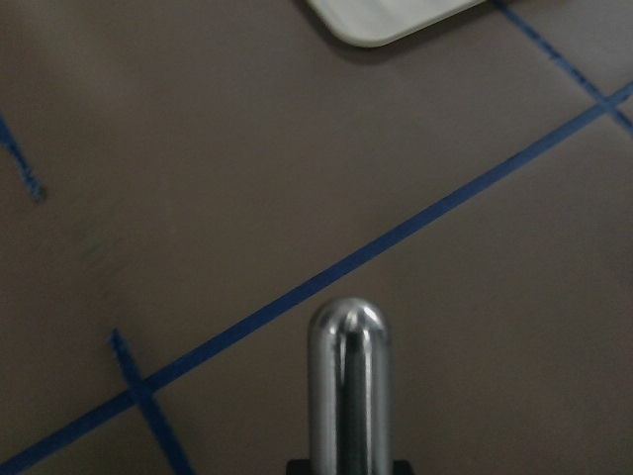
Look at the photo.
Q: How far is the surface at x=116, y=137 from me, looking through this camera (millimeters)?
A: 318 mm
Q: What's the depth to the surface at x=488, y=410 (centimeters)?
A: 27.3 cm
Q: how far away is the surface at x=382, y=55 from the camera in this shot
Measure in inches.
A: 13.8 in
